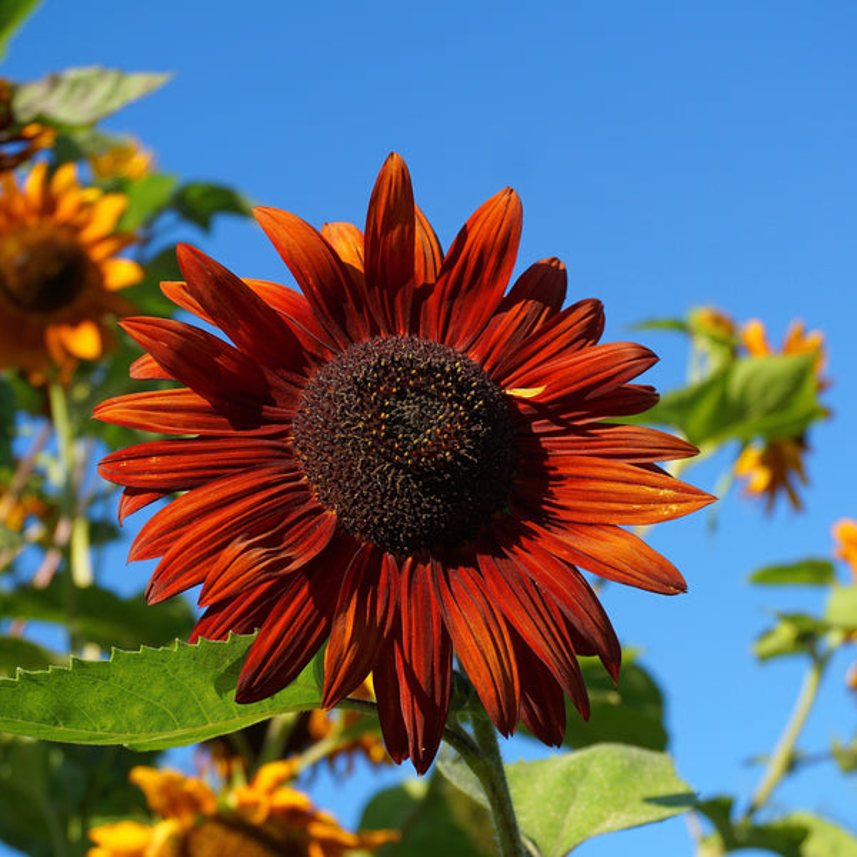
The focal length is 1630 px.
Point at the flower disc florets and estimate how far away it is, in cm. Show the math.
Location: (406, 444)
Endpoints: (317, 373), (492, 513)
Span in pixels = √((492 - 317)² + (513 - 373)²) = 224 px
Actual span ≈ 5.6 cm
Distance from the camera = focal length × actual span / span in pixels = 1630 × 5.6 / 224 = 40.8 cm
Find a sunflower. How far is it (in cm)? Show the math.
Location: (400, 467)
Endpoints: (126, 322), (619, 647)
Span in pixels = √((619 - 126)² + (647 - 322)²) = 590 px
Actual span ≈ 14.5 cm
Distance from the camera = focal length × actual span / span in pixels = 1630 × 14.5 / 590 = 40.1 cm
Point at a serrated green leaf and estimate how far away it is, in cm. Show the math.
Location: (584, 793)
Endpoints: (464, 793), (690, 790)
Span in pixels = √((690 - 464)² + (793 - 790)²) = 226 px
Actual span ≈ 6.2 cm
Distance from the camera = focal length × actual span / span in pixels = 1630 × 6.2 / 226 = 44.7 cm
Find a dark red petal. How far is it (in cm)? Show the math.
Location: (419, 667)
Endpoints: (416, 562), (422, 773)
Span in pixels = √((422 - 416)² + (773 - 562)²) = 211 px
Actual span ≈ 4.8 cm
Distance from the camera = focal length × actual span / span in pixels = 1630 × 4.8 / 211 = 37.1 cm
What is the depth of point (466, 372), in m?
0.413
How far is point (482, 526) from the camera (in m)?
0.406
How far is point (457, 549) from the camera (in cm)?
40.2
